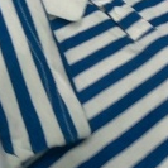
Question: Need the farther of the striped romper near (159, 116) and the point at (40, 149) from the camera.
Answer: The striped romper near (159, 116).

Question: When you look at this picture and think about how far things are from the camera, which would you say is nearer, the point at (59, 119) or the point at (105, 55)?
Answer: The point at (59, 119).

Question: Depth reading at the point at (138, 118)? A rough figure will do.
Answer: 177 mm.

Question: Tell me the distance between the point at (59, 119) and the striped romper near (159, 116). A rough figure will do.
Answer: 66 mm.

